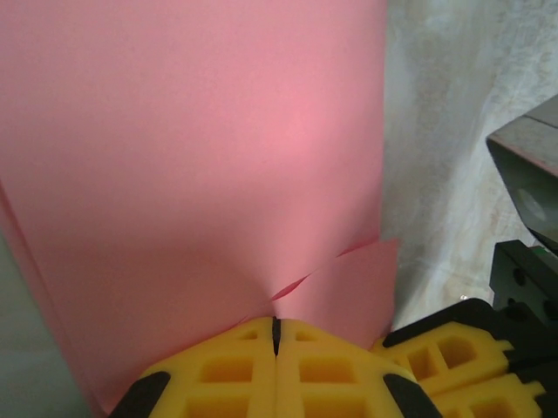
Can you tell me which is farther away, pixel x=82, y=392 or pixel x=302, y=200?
Pixel x=302, y=200
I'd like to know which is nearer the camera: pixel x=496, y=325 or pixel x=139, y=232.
Pixel x=139, y=232
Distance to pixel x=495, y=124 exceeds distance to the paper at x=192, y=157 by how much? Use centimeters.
13.8 cm
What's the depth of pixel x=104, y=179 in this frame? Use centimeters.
6.1 cm
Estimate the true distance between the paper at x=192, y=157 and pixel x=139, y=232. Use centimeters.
1.9 cm
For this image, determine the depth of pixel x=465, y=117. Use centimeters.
17.0 cm
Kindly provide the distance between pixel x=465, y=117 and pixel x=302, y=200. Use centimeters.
12.4 cm
